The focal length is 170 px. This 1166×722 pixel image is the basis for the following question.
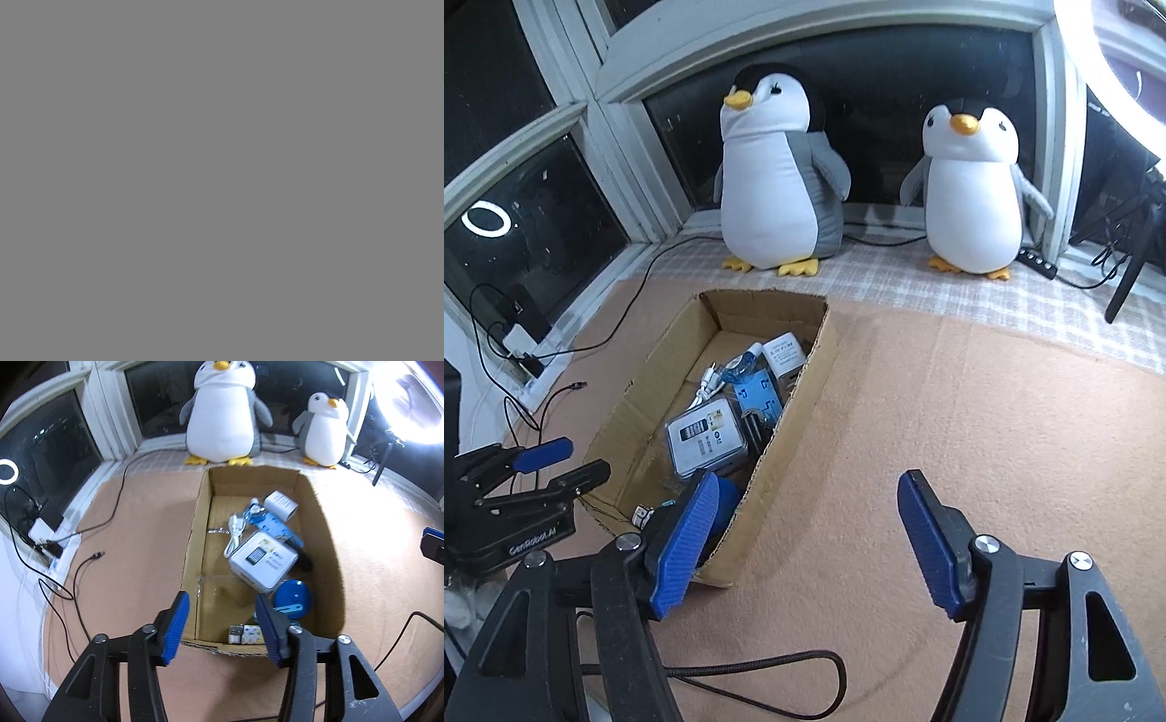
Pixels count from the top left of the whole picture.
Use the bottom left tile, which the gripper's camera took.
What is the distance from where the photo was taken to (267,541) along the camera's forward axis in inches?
8.91

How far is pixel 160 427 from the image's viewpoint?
17.73 inches

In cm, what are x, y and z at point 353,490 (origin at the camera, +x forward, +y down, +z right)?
(32.7, -13.4, 33.3)

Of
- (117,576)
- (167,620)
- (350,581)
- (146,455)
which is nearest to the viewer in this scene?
(167,620)

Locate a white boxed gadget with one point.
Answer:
(263,559)

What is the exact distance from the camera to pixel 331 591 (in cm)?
16.5

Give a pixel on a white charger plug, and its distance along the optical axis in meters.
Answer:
(281,505), 0.257 meters

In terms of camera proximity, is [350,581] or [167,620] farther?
[350,581]

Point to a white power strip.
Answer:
[40, 530]

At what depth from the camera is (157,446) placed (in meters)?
0.470

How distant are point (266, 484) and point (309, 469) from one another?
0.612ft

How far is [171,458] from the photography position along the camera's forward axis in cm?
42.7

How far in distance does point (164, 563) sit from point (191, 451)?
0.924ft

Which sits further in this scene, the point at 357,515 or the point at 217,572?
the point at 357,515

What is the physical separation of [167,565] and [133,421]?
494 mm

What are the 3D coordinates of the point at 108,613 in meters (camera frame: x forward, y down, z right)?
(0.205, 0.108, -0.176)

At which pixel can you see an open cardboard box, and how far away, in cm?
(328, 539), 18.7 cm

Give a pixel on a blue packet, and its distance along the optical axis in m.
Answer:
[274,524], 0.257 m

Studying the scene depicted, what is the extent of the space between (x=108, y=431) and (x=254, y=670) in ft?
2.168

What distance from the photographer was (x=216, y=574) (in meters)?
0.230

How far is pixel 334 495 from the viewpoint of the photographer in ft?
1.032

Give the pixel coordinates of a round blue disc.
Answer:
(294, 597)

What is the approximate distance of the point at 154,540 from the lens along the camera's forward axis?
27.3 centimetres
